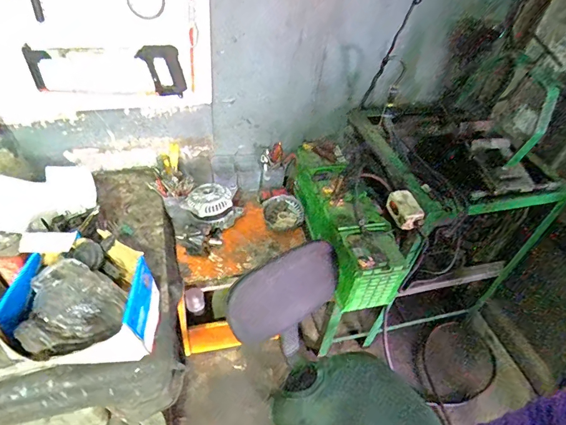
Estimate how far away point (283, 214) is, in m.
1.306
